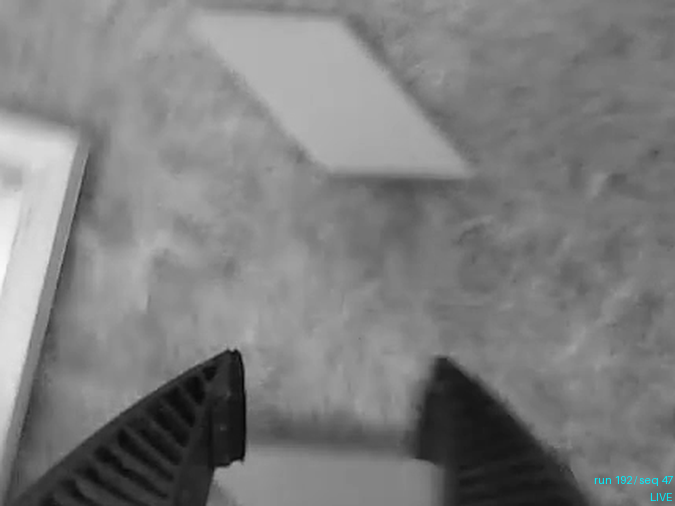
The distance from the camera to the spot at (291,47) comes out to 6.4 inches.
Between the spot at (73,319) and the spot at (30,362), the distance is 0.6 inches.
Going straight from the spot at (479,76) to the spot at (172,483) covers 4.9 inches.
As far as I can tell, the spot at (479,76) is 6.9 inches from the camera.
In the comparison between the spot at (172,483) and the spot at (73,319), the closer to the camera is the spot at (172,483).
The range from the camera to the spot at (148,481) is 3.6 inches.
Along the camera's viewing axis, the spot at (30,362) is 6.7 inches out.
